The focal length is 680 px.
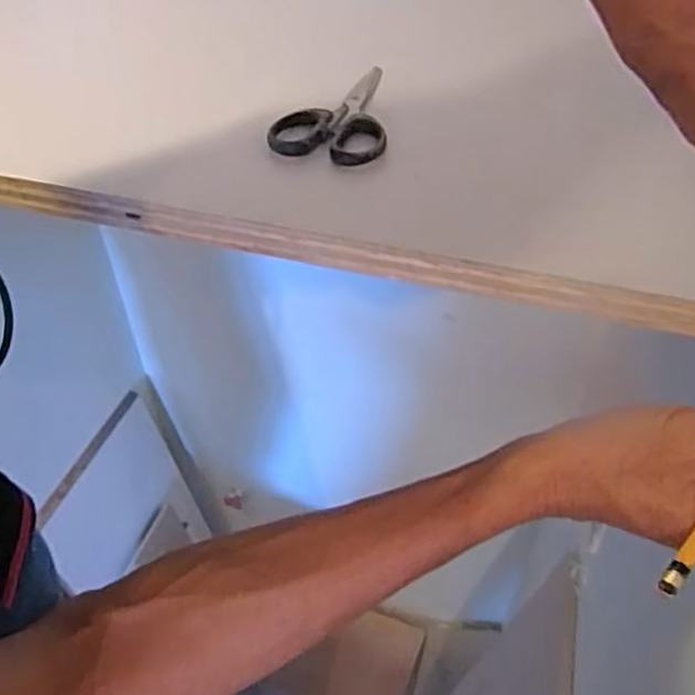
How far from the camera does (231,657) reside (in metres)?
0.311

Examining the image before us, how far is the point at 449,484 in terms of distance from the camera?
12.19 inches

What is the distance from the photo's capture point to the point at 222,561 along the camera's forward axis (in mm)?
328

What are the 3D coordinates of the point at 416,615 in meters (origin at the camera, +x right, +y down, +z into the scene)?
(0.174, 0.678, 1.689)

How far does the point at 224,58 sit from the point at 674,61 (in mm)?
758

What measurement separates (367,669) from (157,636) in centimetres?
143.8

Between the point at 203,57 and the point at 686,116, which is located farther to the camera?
the point at 203,57

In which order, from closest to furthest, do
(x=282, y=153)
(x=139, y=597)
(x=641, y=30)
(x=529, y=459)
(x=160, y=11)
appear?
(x=641, y=30) < (x=529, y=459) < (x=139, y=597) < (x=282, y=153) < (x=160, y=11)

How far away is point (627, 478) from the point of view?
27.3cm

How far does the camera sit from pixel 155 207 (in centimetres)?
34.5

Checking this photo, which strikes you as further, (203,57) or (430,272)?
(203,57)

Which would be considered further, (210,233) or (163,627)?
(210,233)

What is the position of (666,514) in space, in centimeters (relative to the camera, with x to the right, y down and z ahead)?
(12.8, 6.7, 26.5)

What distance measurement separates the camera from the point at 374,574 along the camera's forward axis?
305mm

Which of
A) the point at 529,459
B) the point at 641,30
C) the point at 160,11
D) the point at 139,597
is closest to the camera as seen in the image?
the point at 641,30

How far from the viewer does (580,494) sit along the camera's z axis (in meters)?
0.285

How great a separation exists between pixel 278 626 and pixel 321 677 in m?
1.445

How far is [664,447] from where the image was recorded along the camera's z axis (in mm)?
269

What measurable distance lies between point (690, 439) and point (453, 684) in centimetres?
143.2

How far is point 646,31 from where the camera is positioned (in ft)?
0.704

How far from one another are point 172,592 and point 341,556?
8.4cm

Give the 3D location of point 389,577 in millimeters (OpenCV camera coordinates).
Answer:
(19, 106, 307)
